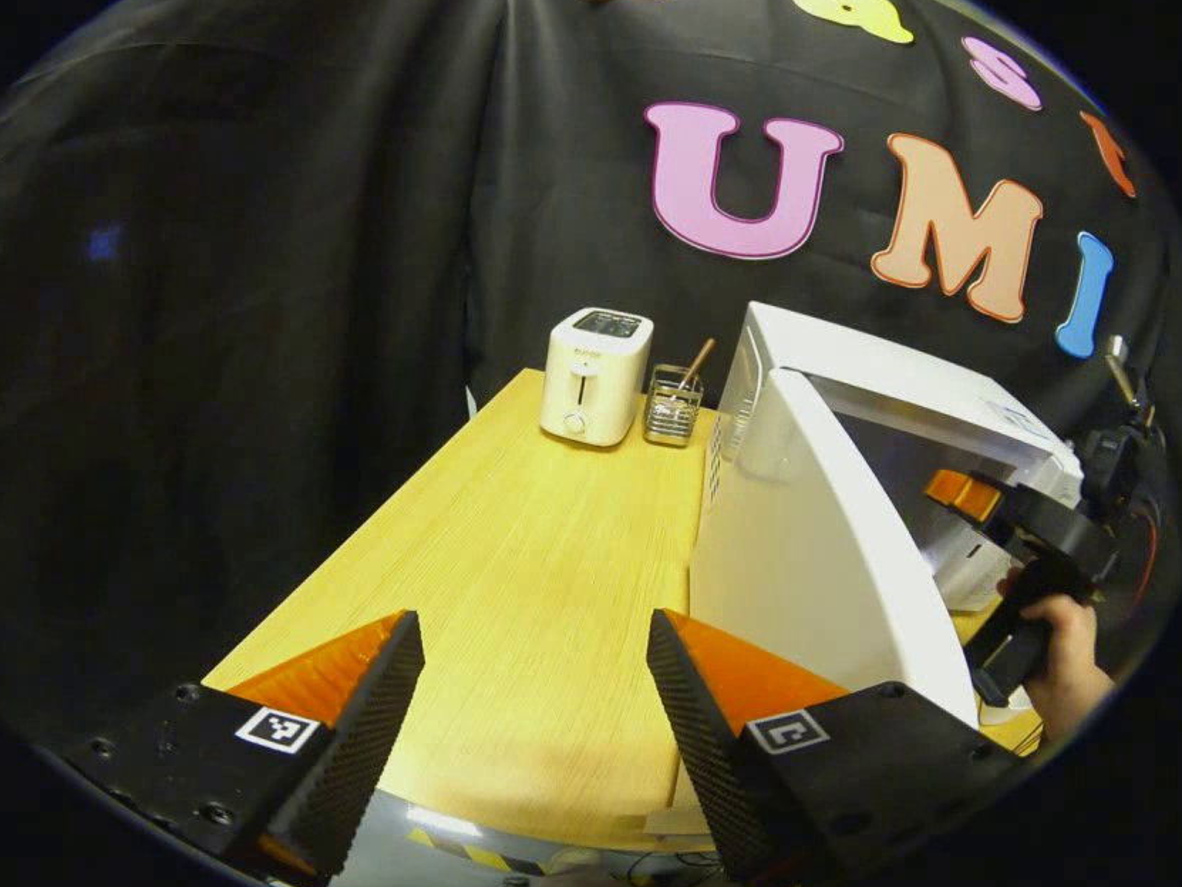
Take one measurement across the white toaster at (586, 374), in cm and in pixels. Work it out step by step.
True size ≈ 13.4 cm
Edges: (545, 368), (641, 384)
Size in pixels = √((641 − 545)² + (384 − 368)²) = 97 px
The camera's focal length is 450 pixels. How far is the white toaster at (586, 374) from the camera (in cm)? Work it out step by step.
Distance = focal length × true size ÷ size in pixels = 450 × 13.4 ÷ 97 = 62.2 cm
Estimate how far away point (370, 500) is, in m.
0.764
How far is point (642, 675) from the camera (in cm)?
31.9
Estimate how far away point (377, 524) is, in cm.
44.4
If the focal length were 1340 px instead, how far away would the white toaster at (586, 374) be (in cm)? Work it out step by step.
Distance = focal length × true size ÷ size in pixels = 1340 × 13.4 ÷ 97 = 185.1 cm
